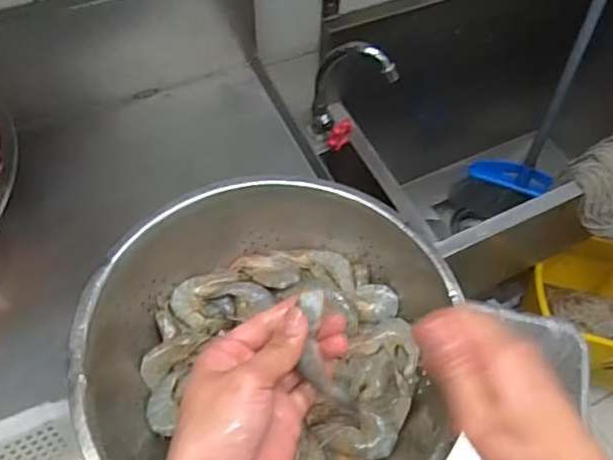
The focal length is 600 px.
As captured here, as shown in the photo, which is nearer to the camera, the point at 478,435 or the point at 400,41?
the point at 478,435

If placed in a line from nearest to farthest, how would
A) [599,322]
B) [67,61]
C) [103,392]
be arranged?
[103,392], [67,61], [599,322]

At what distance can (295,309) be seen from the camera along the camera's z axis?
1.342 ft

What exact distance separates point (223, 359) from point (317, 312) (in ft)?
0.225

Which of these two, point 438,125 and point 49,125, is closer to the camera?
point 49,125

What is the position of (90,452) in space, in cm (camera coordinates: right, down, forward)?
(-16.1, 16.6, 46.3)

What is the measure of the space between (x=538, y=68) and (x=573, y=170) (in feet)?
0.699

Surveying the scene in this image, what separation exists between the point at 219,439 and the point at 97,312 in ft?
0.769

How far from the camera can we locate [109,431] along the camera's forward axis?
0.497 metres

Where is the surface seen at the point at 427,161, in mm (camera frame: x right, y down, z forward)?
(237, -134, 1165)

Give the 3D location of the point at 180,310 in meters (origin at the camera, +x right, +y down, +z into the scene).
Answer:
(-0.124, 0.080, 0.605)

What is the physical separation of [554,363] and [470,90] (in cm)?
51.6

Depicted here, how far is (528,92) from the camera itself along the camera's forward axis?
110.1 centimetres

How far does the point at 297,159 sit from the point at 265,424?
47.7cm

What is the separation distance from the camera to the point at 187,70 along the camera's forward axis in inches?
33.51

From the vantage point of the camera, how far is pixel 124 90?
2.705ft

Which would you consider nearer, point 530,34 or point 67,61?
point 67,61

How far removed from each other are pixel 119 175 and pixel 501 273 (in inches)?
33.46

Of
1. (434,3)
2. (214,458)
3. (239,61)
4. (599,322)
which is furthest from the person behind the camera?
(599,322)

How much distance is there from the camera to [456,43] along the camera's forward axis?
3.401 feet

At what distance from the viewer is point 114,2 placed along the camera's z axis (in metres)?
0.779

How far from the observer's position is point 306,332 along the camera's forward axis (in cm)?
40.5

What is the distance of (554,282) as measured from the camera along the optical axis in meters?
1.477
